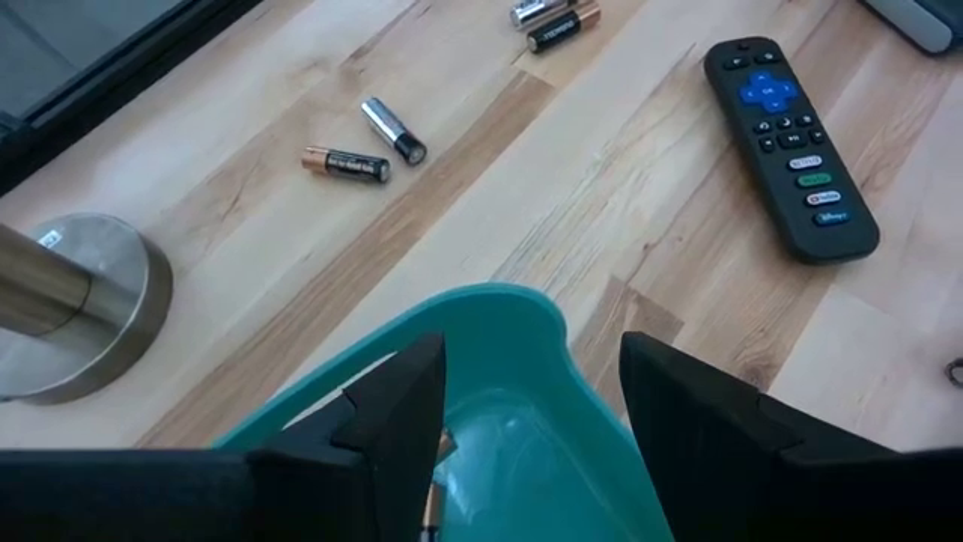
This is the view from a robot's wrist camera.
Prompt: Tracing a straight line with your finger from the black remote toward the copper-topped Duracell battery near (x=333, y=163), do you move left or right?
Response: Left

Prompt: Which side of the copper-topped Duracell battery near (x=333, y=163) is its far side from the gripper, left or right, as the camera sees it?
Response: Left

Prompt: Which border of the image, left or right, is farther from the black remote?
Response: Left

